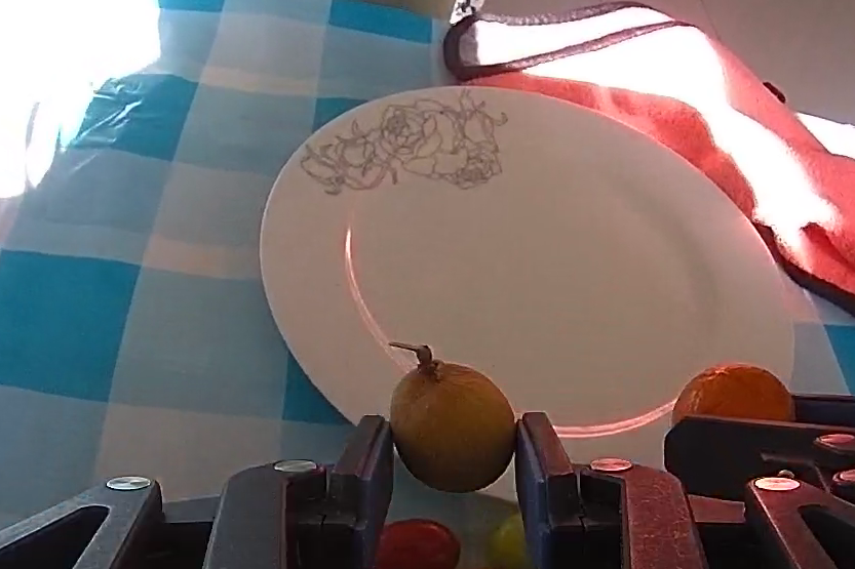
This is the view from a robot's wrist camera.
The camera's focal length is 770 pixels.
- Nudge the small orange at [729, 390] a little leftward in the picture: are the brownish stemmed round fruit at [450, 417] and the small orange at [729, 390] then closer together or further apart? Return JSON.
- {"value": "closer together"}
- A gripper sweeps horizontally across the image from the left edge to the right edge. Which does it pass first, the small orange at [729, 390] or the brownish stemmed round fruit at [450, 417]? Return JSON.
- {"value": "the brownish stemmed round fruit"}
